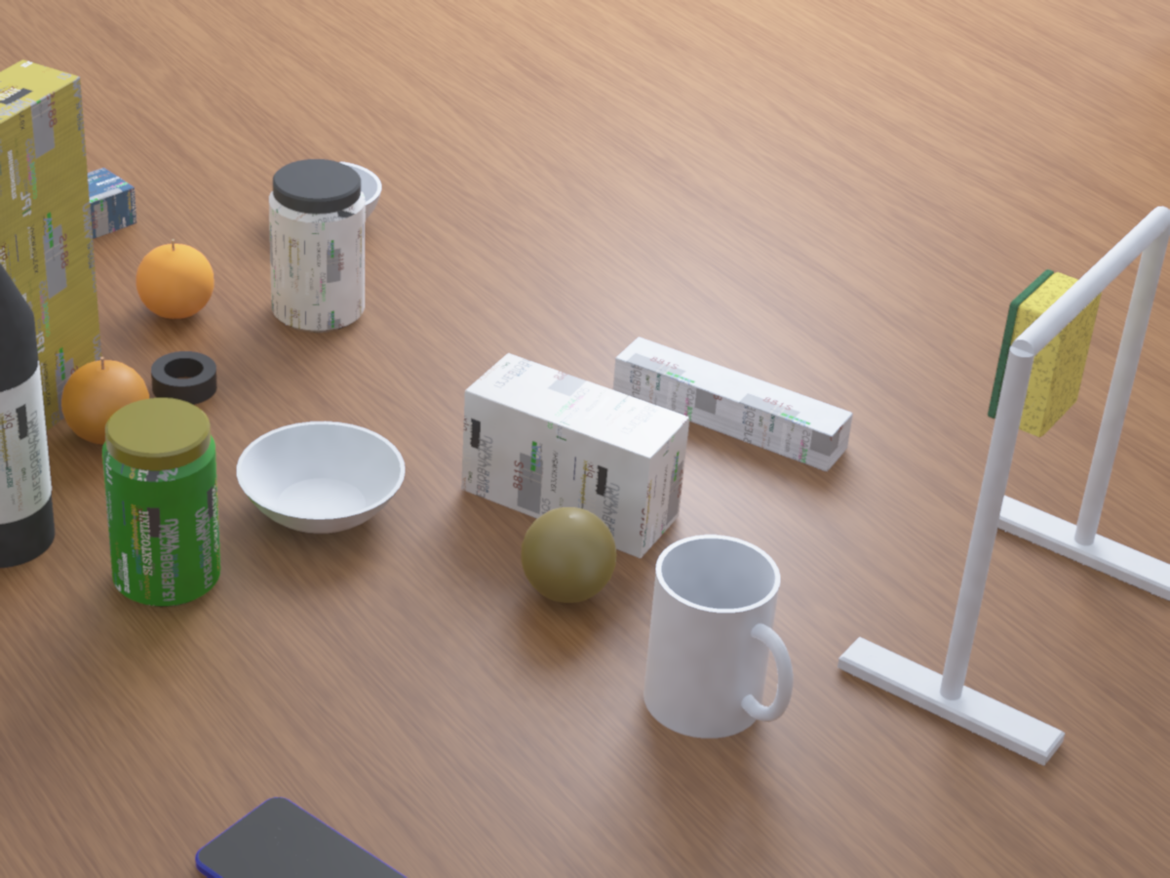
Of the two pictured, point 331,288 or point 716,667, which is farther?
point 331,288

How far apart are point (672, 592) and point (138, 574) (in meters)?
0.384

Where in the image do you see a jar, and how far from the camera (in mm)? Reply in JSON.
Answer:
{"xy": [162, 501], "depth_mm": 1473}

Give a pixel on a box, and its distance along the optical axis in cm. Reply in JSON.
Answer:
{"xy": [573, 451], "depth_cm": 159.4}

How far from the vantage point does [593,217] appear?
2043 millimetres

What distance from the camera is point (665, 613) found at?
1.417 meters

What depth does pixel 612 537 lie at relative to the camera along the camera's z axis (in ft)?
5.097

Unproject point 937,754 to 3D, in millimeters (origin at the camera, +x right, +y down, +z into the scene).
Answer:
(238, 213, 1456)

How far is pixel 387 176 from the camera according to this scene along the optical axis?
208.4 cm

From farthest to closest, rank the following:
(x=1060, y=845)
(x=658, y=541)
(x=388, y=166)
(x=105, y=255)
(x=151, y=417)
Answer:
(x=388, y=166) → (x=105, y=255) → (x=658, y=541) → (x=151, y=417) → (x=1060, y=845)

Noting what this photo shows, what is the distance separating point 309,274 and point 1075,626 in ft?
2.261

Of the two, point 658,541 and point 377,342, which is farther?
point 377,342

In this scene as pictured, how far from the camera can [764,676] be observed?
57.42 inches

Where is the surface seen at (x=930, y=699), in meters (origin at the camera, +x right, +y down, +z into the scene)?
(0.238, 0.180, 1.485)

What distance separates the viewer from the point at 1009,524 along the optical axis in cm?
166.3

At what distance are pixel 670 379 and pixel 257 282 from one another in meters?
0.399

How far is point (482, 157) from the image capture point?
2.128 m

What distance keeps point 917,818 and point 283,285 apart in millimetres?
734

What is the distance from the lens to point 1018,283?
198.9 centimetres
